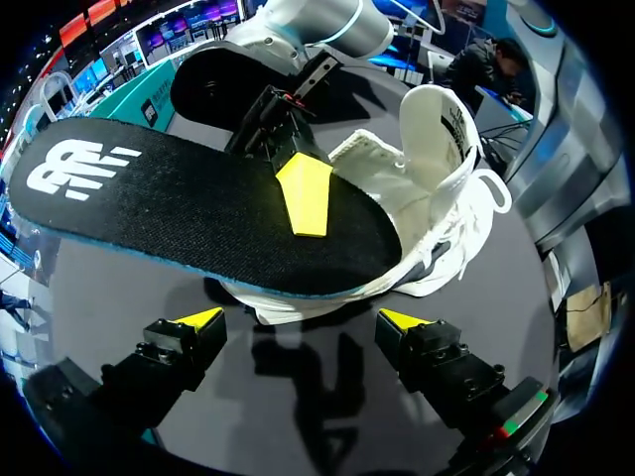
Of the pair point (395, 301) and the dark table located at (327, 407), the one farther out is point (395, 301).
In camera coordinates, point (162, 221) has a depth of 0.061 m.
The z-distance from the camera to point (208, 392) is 0.147 m.
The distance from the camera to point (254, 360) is 0.165 m.
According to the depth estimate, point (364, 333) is 0.175 m from the camera.
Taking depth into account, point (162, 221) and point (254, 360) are 0.158 m apart.
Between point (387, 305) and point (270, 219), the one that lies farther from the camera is point (387, 305).
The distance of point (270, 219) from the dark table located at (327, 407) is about 0.173 m.
